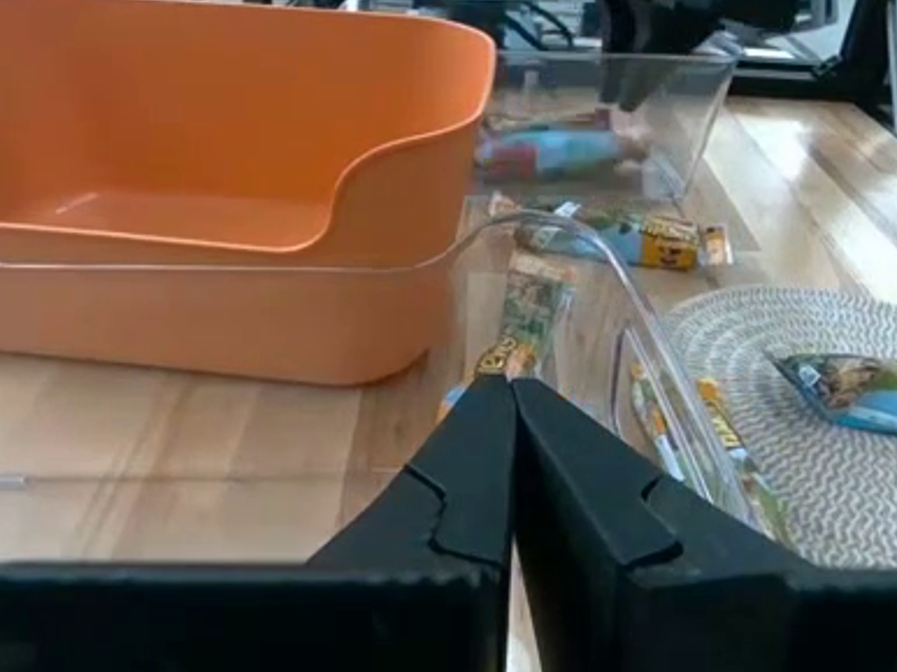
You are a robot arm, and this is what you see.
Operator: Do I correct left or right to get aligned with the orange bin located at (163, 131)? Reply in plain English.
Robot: The orange bin is positioned to the gripper's left.
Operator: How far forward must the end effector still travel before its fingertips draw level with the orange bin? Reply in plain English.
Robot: The approach-axis offset between the TCP and the orange bin is 34.9cm.
